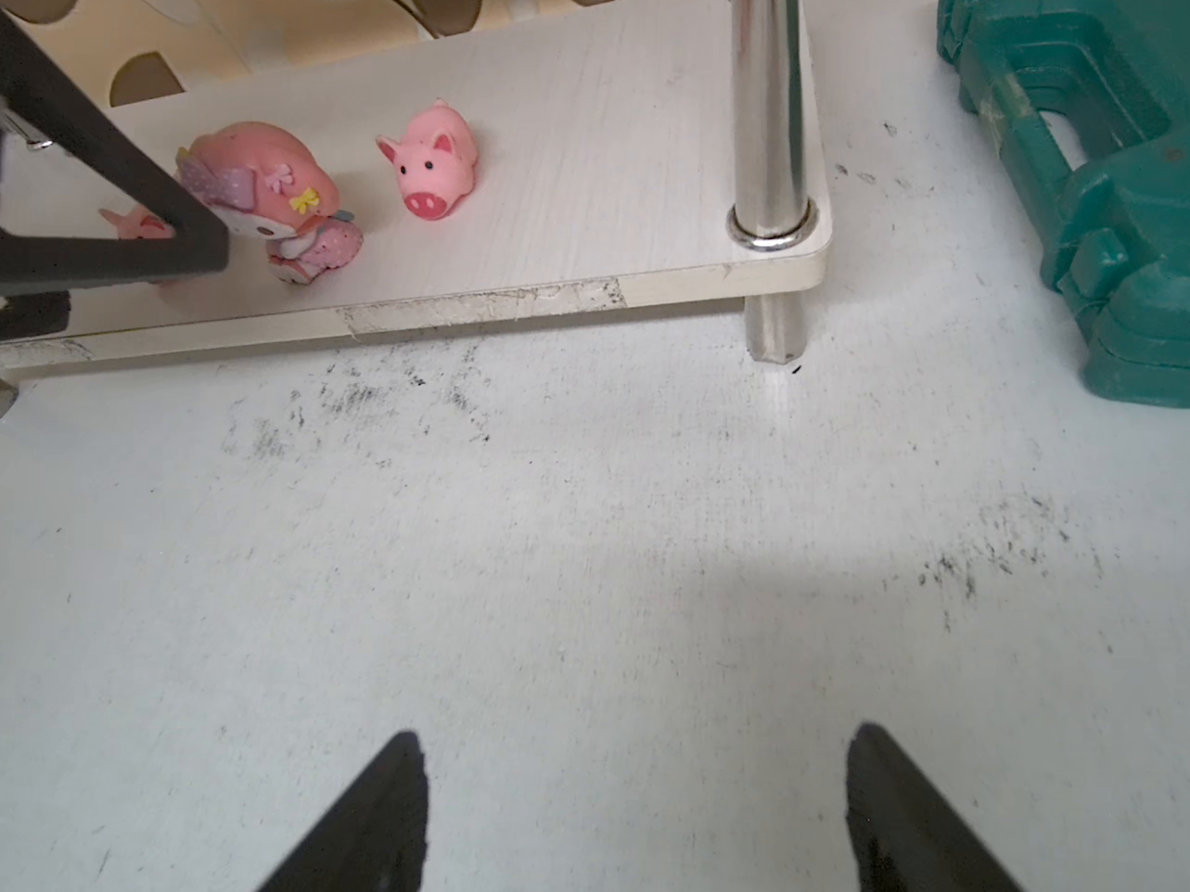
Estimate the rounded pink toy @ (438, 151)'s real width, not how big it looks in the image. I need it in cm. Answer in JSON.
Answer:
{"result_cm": 3.7}
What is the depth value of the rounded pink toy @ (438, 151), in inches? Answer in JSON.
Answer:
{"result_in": 10.2}
